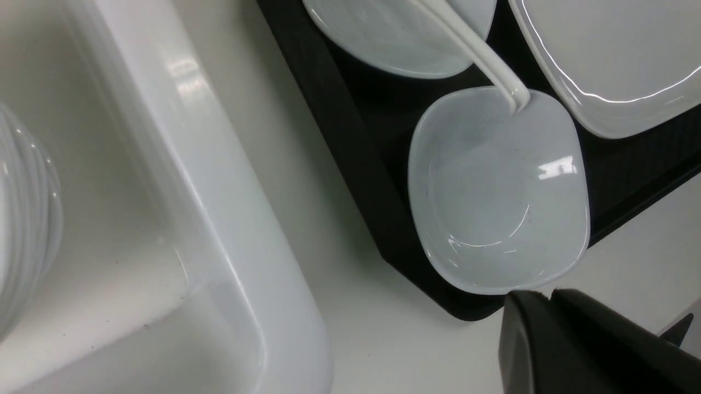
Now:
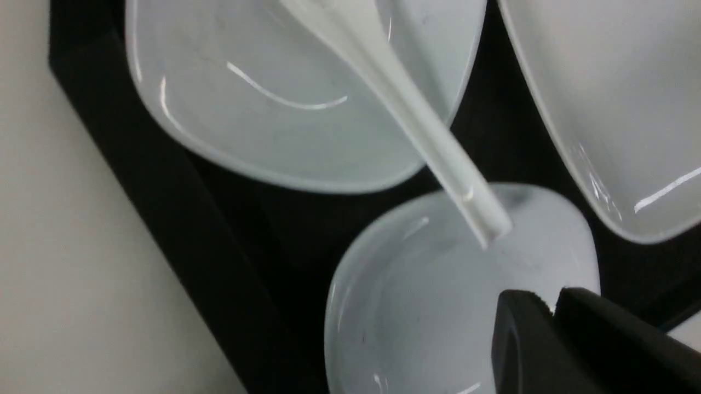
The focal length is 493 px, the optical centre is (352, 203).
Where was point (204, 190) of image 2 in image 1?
[330, 65]
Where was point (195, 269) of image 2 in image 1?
[325, 111]
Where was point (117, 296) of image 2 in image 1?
[255, 152]
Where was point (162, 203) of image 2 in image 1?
[308, 67]
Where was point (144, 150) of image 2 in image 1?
[299, 35]
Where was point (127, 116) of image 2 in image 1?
[290, 15]
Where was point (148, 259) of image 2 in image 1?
[277, 129]
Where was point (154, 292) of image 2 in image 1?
[279, 153]
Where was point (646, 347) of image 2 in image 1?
on the gripper
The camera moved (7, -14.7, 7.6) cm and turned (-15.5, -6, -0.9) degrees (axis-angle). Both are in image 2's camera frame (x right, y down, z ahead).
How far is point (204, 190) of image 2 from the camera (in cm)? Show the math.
Same point in image 1: (330, 65)
Lens distortion: small
Corrected for the turn = (330, 65) rotated by (15.5, 6, 0.9) degrees = (386, -95)
Disparity in y = -95 − 190 = -285 px
Pixels from centre = -95 − 203 = -298 px
Depth = (focal length × move down − pixels from centre × move ahead) / disparity = (493 × (-14.7) − (-298) × 7.6) / (-285) = (-7247.1 − (-2264.8)) / (-285) = -4982.3 / (-285) = 17.5 cm
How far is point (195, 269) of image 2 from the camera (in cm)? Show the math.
Same point in image 1: (325, 111)
Lens distortion: small
Corrected for the turn = (325, 111) rotated by (15.5, 6, 0.9) degrees = (380, -38)
Disparity in y = -38 − 269 = -307 px
Pixels from centre = -38 − 203 = -241 px
Depth = (focal length × move down − pixels from centre × move ahead) / disparity = (493 × (-14.7) − (-241) × 7.6) / (-307) = (-7247.1 − (-1831.6)) / (-307) = -5415.5 / (-307) = 17.6 cm
